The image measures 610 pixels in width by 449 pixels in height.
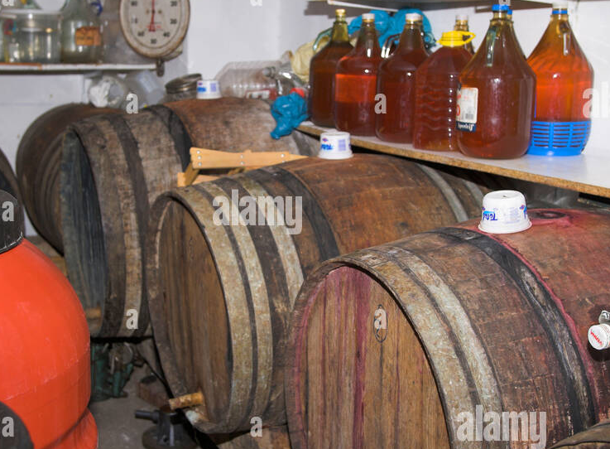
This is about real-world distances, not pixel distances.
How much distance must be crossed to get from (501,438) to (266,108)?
2.07 m

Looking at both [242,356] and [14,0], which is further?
[14,0]

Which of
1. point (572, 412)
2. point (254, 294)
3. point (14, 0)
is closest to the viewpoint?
point (572, 412)

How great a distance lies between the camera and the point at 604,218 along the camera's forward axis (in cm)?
193

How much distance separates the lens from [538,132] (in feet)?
7.67

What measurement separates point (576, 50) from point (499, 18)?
0.99 ft

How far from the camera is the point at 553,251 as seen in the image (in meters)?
1.73

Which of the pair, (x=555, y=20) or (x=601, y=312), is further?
(x=555, y=20)

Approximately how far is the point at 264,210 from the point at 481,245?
772 mm

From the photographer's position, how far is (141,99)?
4.89m

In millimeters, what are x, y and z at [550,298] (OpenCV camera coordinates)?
(498, 151, 1630)

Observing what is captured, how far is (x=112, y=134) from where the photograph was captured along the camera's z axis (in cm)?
318

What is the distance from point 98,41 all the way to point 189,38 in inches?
27.2

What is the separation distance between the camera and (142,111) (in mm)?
3400

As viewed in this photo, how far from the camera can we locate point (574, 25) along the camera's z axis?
97.2 inches

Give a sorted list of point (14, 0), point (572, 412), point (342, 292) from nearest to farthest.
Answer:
1. point (572, 412)
2. point (342, 292)
3. point (14, 0)

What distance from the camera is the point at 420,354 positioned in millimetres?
1655

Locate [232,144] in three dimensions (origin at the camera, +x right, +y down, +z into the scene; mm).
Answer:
(-286, -311, 3079)

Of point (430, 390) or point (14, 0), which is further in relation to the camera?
point (14, 0)

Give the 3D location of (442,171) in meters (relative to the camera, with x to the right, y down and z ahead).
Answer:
(0.43, -0.16, 2.53)

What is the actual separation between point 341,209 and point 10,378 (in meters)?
1.30

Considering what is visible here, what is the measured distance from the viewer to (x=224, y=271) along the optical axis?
87.1 inches

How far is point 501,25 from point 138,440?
2.31 metres
